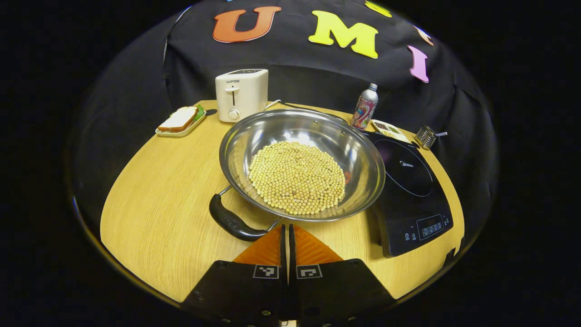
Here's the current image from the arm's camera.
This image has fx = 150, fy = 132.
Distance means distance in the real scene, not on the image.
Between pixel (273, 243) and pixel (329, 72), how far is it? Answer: 689 millimetres
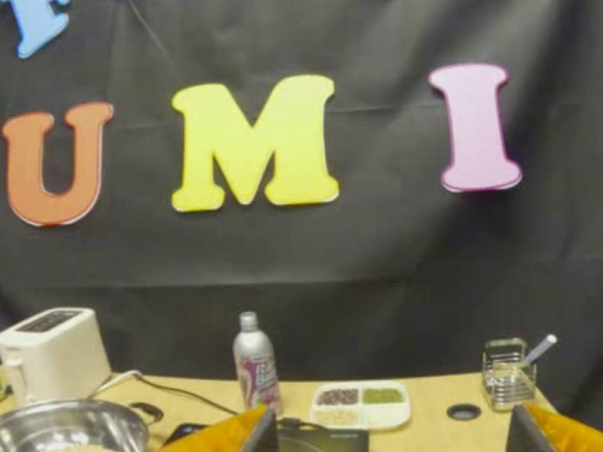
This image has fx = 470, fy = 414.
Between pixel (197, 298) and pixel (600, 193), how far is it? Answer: 904 millimetres
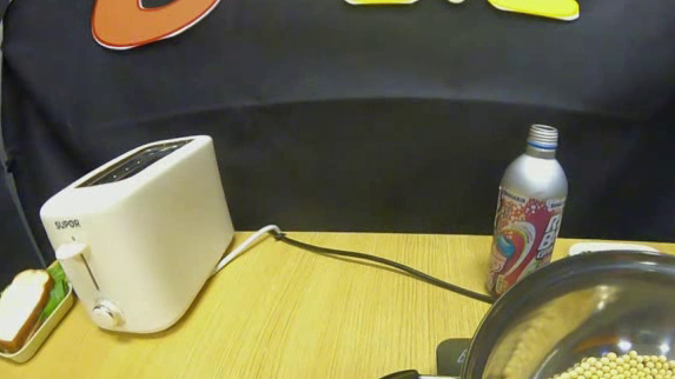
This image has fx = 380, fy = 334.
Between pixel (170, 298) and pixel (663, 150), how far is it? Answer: 736 millimetres
